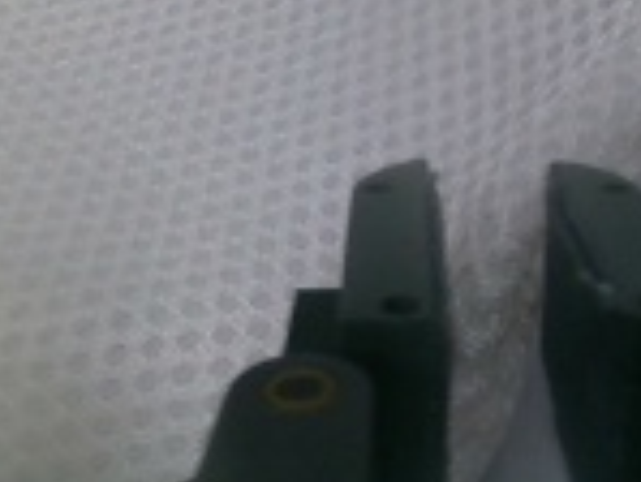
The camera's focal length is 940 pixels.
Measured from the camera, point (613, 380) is 2.8 in away.
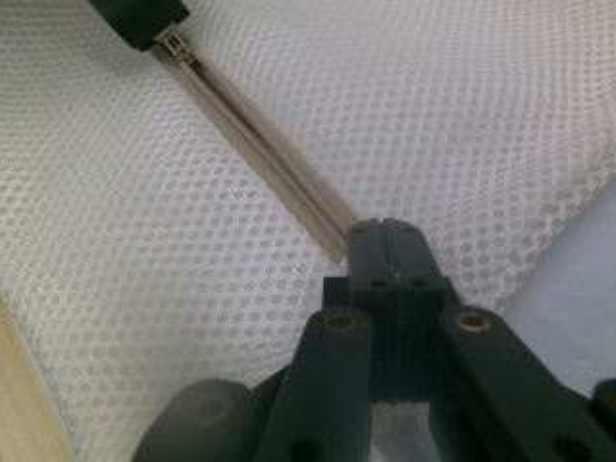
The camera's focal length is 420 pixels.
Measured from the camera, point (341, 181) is 4.4 in away.
